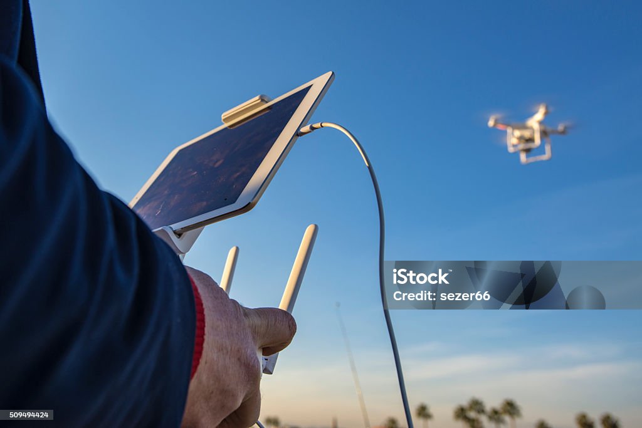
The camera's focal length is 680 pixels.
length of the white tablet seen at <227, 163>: 0.25 m
